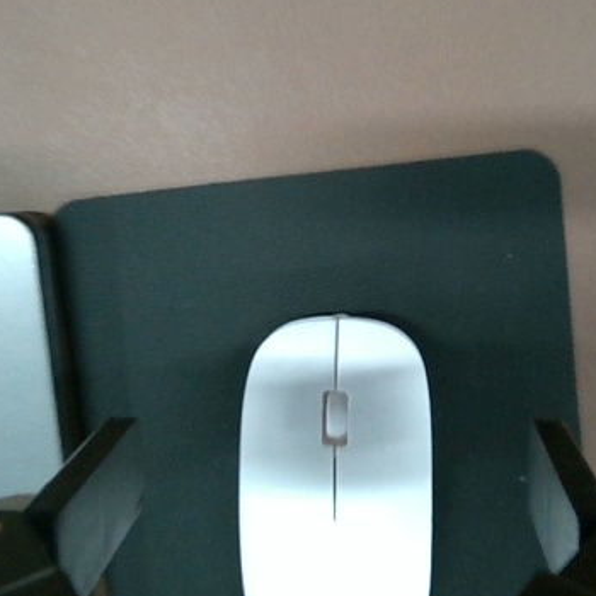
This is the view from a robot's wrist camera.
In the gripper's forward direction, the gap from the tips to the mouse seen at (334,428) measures 0.031m.
